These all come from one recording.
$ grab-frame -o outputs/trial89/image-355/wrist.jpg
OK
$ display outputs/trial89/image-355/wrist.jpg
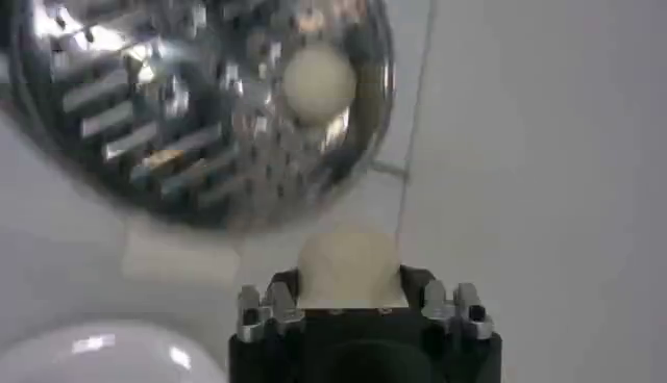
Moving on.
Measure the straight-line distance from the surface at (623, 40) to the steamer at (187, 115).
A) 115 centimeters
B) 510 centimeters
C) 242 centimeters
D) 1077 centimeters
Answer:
A)
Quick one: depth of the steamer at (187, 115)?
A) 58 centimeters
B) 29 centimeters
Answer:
B)
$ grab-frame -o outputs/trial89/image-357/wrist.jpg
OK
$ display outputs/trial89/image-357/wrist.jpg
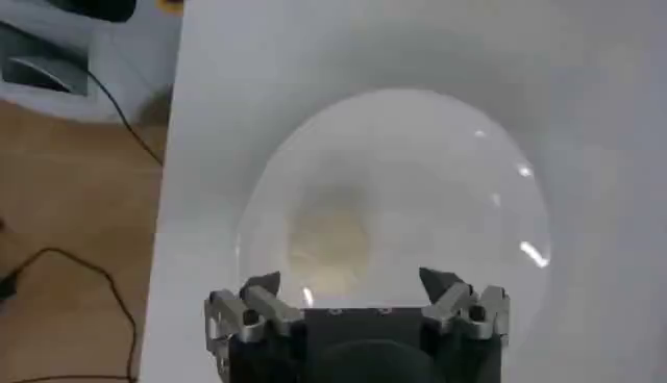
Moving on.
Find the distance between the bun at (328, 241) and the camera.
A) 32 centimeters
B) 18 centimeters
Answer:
A)
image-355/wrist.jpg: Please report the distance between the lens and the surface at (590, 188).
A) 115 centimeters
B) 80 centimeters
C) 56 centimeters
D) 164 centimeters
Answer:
B)
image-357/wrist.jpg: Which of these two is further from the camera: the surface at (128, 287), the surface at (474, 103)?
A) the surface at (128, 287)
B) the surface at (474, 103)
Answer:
A)
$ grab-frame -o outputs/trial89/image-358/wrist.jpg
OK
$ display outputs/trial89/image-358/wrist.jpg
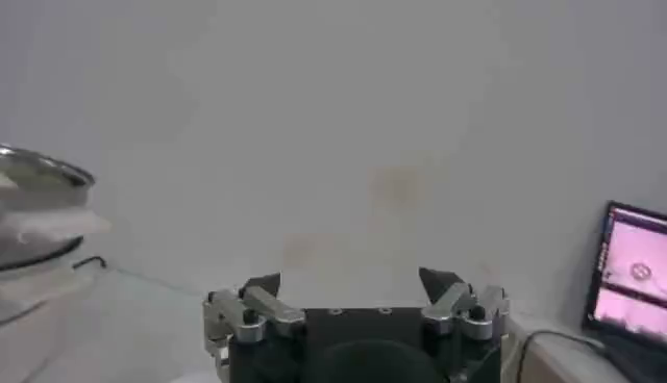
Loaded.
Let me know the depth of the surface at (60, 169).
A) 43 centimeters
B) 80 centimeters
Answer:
A)
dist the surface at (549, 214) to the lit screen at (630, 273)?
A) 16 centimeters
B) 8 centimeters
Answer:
A)
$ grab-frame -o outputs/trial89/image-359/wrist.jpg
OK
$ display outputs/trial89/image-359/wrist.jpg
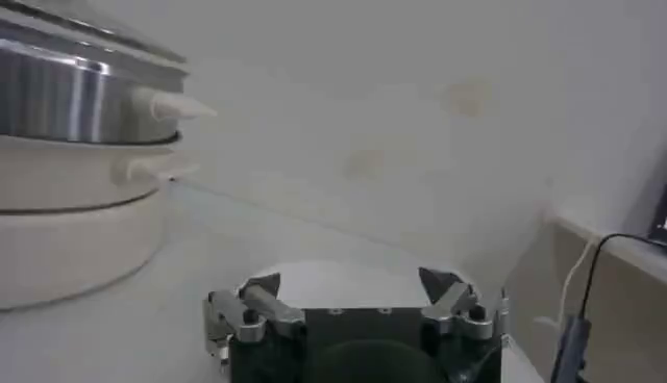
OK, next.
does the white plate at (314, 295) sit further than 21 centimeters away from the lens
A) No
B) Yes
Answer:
B)
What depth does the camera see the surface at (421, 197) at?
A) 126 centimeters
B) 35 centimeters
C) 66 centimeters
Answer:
C)
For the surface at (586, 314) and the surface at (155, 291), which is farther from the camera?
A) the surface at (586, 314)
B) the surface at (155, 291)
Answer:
A)
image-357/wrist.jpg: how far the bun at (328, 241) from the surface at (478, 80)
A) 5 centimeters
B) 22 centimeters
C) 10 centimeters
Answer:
B)
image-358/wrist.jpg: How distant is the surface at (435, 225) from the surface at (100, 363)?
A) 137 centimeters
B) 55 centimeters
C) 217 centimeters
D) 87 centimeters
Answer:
B)
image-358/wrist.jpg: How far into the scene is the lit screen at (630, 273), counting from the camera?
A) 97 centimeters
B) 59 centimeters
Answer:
B)
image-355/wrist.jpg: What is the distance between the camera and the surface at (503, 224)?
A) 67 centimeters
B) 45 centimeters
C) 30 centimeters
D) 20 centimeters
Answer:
A)
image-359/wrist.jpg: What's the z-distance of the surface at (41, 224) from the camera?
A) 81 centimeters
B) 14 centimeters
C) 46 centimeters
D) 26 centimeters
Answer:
D)
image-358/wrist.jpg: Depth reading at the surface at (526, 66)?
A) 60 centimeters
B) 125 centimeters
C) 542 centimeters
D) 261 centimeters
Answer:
A)
